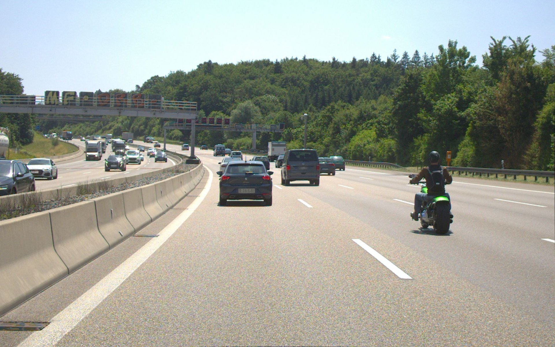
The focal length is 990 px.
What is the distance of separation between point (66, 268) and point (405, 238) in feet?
25.8

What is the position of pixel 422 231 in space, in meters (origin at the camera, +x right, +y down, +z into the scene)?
(2.97, 1.22, 19.98)

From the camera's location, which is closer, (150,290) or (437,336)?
(437,336)

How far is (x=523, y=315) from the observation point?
9.59 meters

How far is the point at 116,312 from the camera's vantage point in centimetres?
966

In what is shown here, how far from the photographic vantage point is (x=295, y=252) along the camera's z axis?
51.0 feet

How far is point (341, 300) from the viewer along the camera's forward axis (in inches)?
412

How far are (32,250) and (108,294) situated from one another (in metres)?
1.04

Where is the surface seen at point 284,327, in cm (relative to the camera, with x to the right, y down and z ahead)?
(7, 139, 882)

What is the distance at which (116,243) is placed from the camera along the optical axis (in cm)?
1614

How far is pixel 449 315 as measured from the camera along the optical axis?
31.1 feet

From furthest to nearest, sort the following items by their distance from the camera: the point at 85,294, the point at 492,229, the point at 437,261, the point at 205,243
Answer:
the point at 492,229
the point at 205,243
the point at 437,261
the point at 85,294

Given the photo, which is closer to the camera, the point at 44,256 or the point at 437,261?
the point at 44,256

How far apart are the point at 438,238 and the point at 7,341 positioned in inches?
451

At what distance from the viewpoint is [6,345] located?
8.03 metres

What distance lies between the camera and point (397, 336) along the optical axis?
8395 millimetres

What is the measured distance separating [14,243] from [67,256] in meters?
2.27

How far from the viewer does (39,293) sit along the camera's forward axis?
10.6m

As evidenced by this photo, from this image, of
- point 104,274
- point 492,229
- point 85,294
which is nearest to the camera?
point 85,294

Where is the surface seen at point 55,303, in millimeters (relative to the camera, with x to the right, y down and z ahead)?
(-2266, 1365, 10199)

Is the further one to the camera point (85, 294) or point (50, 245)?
point (50, 245)

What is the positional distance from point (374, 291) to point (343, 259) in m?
3.36

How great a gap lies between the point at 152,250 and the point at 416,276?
499 cm
